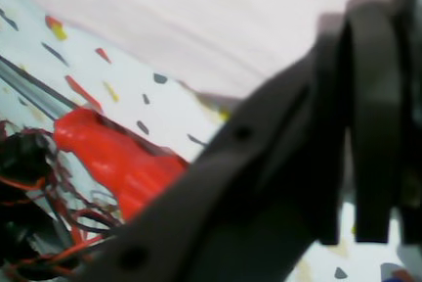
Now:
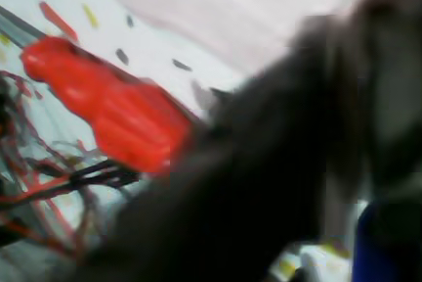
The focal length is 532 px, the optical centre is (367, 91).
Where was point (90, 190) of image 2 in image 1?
hidden
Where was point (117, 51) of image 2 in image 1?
[138, 123]
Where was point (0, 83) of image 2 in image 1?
[40, 139]
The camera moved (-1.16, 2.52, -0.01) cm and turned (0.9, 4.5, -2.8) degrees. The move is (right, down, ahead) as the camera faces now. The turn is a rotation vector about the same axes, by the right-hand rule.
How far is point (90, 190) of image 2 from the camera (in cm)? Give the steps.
Match in image 1: hidden, so can't triangulate
Estimated depth ≈ 27.2 cm
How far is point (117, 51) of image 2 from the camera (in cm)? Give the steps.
Match in image 1: (138, 123)
Lens distortion: small
With the camera's turn undone = (138, 123) rotated by (-0.9, -4.5, 2.8) degrees = (85, 120)
Disparity in y = 120 - 51 = 69 px
Pixels from centre = 120 - 91 = 29 px
Depth = (focal length * move down - pixels from centre * move ahead) / disparity = (532 * 2.52 - 29 * (-0.01)) / 69 = (1340.64 - (-0.29)) / 69 = 1340.93 / 69 = 19.4 cm
